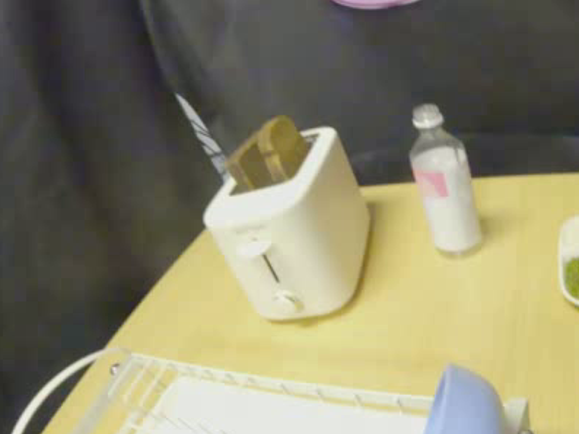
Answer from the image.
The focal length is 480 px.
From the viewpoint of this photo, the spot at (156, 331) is 64.7 cm away.
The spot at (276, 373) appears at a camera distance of 47.9 cm.
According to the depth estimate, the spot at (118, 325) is 81.2 cm from the camera.
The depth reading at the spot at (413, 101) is 81.6 cm.
